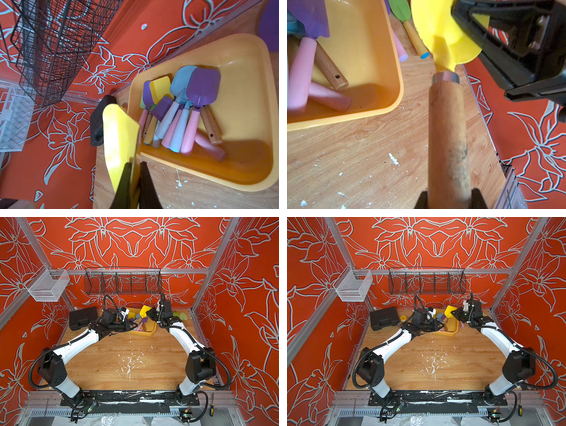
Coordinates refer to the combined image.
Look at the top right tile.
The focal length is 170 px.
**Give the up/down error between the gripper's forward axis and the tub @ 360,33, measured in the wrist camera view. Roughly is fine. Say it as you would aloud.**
Up: five centimetres

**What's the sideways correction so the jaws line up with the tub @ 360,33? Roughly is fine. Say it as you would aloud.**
Left: eighteen centimetres

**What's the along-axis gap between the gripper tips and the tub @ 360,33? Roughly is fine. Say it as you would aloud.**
Thirty centimetres

